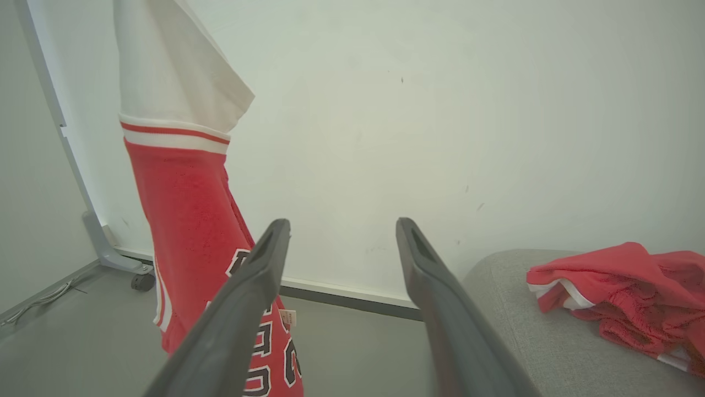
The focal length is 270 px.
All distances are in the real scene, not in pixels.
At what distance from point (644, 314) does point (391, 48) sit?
1.691 ft

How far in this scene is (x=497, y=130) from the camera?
0.492 m

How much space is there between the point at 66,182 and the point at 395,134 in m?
0.930

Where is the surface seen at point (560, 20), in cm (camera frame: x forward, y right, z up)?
(40.2, 33.2, 31.9)

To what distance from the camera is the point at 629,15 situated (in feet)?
1.226

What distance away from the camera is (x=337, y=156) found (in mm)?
590

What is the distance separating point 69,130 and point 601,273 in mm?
1186

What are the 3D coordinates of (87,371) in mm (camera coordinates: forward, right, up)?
(579, -614, -350)

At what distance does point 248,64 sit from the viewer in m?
0.556

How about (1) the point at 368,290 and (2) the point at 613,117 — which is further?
(1) the point at 368,290

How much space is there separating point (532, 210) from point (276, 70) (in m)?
0.598

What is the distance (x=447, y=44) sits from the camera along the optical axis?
0.456m

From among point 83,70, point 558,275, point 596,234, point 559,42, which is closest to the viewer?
point 558,275

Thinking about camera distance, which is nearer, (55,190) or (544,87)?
(544,87)

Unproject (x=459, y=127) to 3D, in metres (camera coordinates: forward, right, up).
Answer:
(0.506, 0.205, 0.178)

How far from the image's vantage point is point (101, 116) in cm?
69.9

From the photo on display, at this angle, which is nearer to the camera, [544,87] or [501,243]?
[544,87]

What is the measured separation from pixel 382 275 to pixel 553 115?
1.595 feet

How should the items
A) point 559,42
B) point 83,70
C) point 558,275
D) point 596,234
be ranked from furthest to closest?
1. point 83,70
2. point 596,234
3. point 559,42
4. point 558,275

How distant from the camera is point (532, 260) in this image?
1.324ft

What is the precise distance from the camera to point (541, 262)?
39.5 cm

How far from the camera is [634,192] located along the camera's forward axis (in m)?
0.471

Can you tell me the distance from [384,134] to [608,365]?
0.475 metres
